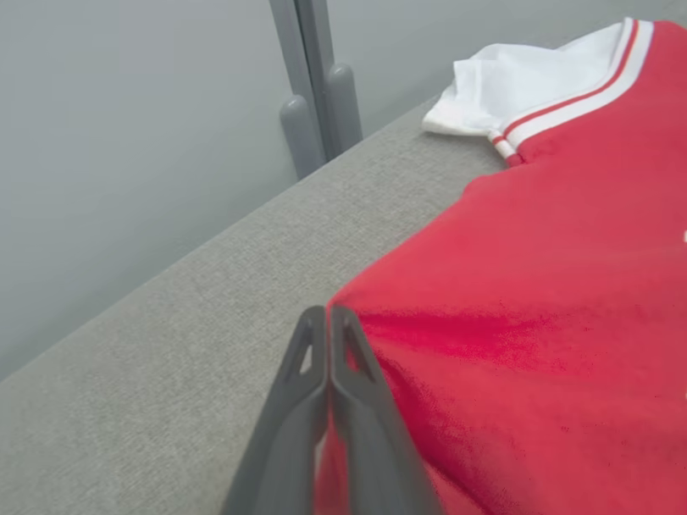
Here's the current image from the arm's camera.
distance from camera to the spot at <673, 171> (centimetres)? 20.3 cm
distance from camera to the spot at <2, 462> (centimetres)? 18.1 cm
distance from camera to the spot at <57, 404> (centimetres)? 19.6 cm
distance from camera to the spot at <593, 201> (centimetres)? 19.7 cm
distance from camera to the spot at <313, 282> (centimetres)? 21.3 cm
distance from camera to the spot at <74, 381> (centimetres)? 20.2 cm
